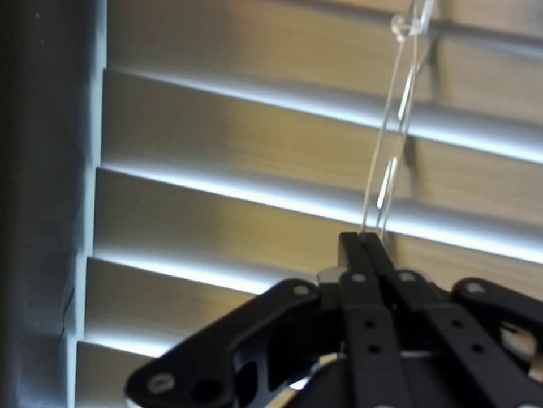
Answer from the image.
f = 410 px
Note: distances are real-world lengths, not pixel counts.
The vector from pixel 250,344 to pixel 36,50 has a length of 13.7 cm.
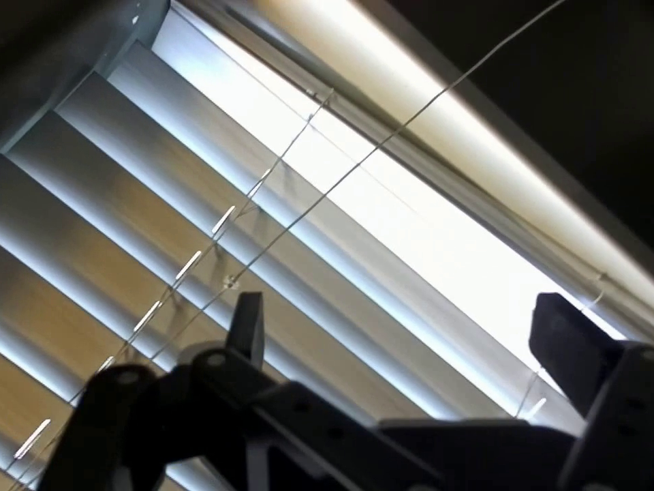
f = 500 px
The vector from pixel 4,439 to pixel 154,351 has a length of 9.2 cm.
